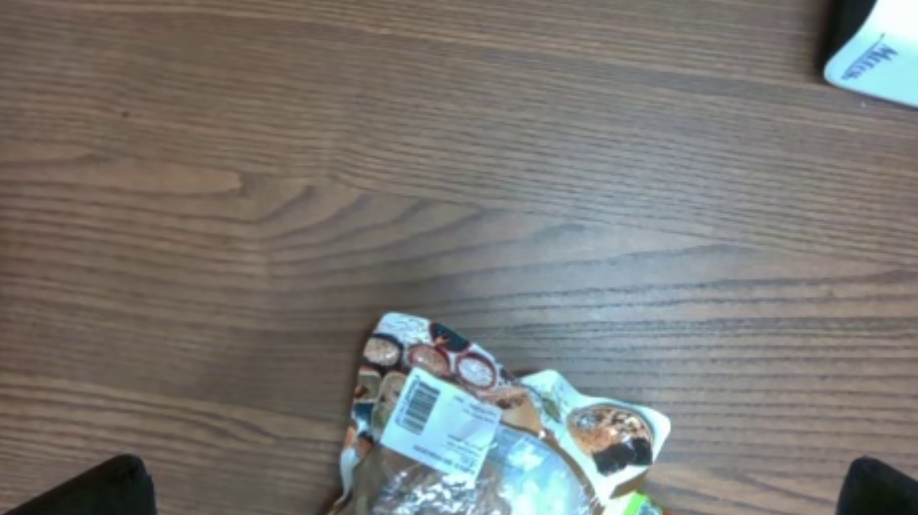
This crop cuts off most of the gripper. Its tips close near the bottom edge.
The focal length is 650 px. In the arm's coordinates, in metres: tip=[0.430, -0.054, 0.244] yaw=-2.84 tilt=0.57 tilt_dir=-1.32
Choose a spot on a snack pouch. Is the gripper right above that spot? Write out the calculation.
Snack pouch: at (497, 462)
Going straight down, the gripper lands at: (470, 385)
Offset right in the image ~ 0.013 m
Offset up in the image ~ -0.035 m
Image right, in the arm's axes = (cos(yaw), sin(yaw)) = (cos(-2.84), sin(-2.84)) = (-0.955, -0.297)
Image up, in the arm's axes = (-sin(yaw), cos(yaw)) = (0.297, -0.955)
Move = offset right * image right + offset up * image up = 0.013 * (-0.955, -0.297) + (-0.035) * (0.297, -0.955) = (-0.023, 0.030) m
New position = tip + move = (0.430, -0.054) + (-0.023, 0.030) = (0.407, -0.024) m
Distance to move = sqrt((-0.023)**2 + 0.030**2) = 0.038 m
Lined up (within 0.02 m)? 0.038 >= 0.02, so no
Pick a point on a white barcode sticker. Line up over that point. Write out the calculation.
White barcode sticker: at (440, 430)
Going straight down, the gripper lands at: (470, 385)
Offset right in the image ~ -0.014 m
Offset up in the image ~ -0.021 m
Image right, in the arm's axes = (cos(yaw), sin(yaw)) = (cos(-2.84), sin(-2.84)) = (-0.955, -0.297)
Image up, in the arm's axes = (-sin(yaw), cos(yaw)) = (0.297, -0.955)
Move = offset right * image right + offset up * image up = -0.014 * (-0.955, -0.297) + (-0.021) * (0.297, -0.955) = (0.007, 0.024) m
New position = tip + move = (0.430, -0.054) + (0.007, 0.024) = (0.437, -0.030) m
Distance to move = sqrt(0.007**2 + 0.024**2) = 0.025 m
Lined up already (within 0.02 m)? 0.025 >= 0.02, so no
